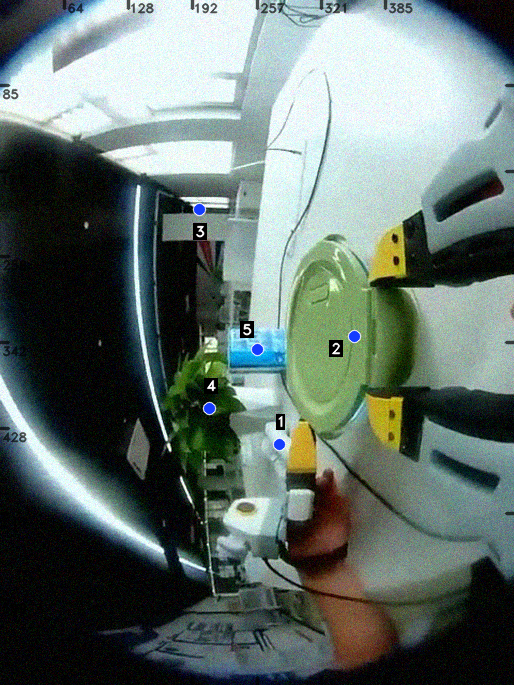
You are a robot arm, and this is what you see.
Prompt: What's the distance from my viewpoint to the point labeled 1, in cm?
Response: 42.9 cm.

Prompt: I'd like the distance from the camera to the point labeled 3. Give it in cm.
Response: 517.7 cm.

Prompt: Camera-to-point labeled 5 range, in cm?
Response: 50.6 cm.

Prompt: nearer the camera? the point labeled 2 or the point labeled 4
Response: The point labeled 2.

